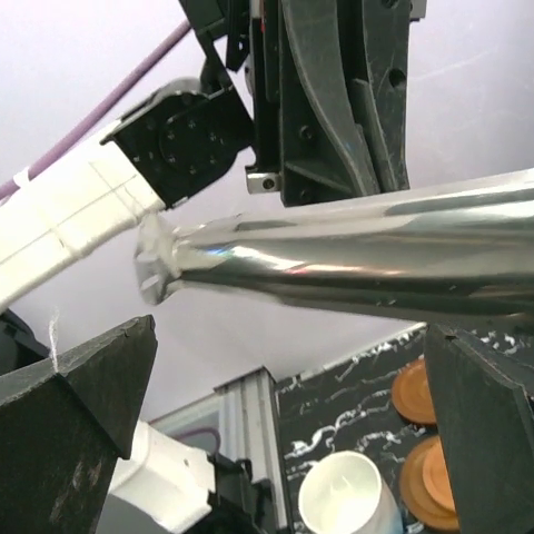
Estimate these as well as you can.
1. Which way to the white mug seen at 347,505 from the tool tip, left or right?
Right
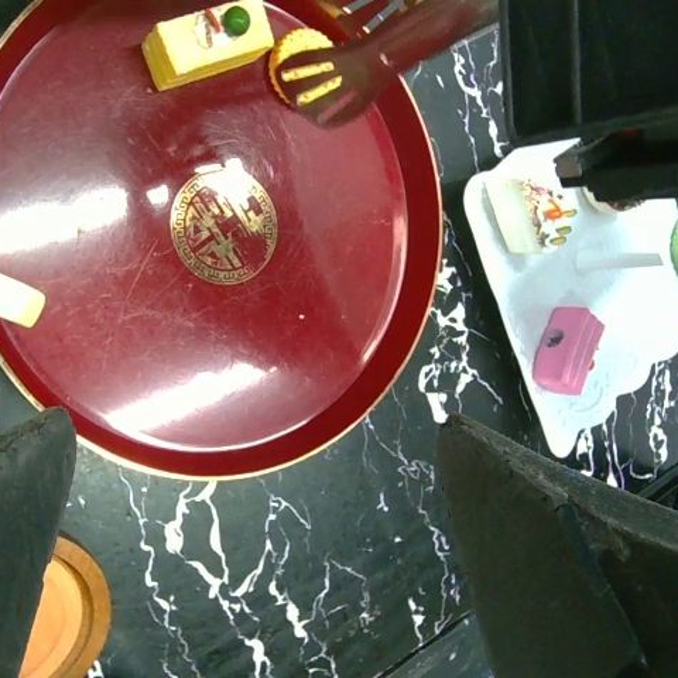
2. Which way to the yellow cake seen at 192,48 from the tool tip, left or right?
Left
